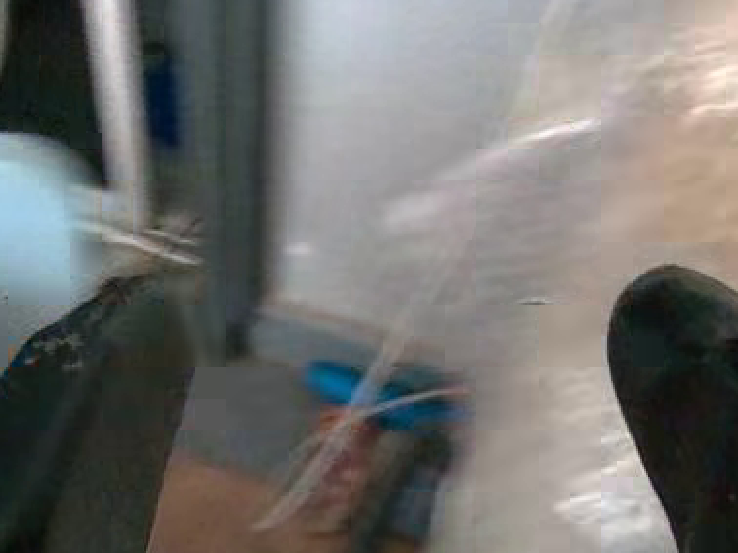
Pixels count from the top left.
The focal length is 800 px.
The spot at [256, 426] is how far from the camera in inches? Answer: Depth: 37.5 inches.
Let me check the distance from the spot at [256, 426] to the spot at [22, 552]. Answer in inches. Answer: approx 36.0 inches
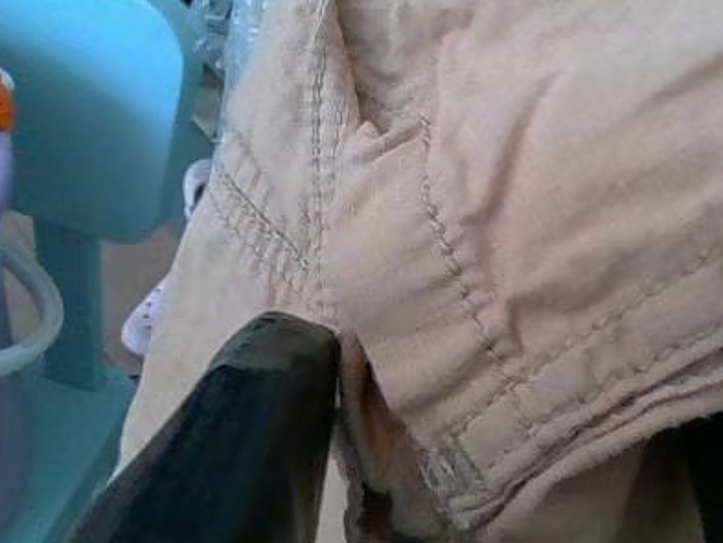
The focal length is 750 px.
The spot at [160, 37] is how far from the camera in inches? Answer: Depth: 16.8 inches.
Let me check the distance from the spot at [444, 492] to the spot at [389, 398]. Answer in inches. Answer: approx 0.5 inches
